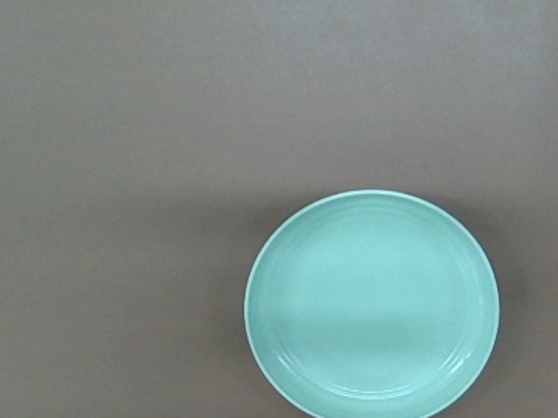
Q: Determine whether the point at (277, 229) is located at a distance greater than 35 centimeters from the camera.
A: Yes
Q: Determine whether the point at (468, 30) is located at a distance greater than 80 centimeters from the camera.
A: No
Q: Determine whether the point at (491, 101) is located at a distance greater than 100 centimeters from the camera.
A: No
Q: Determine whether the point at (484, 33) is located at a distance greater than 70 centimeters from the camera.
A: No
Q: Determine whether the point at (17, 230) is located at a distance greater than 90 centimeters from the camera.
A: No
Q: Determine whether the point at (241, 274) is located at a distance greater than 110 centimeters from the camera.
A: No
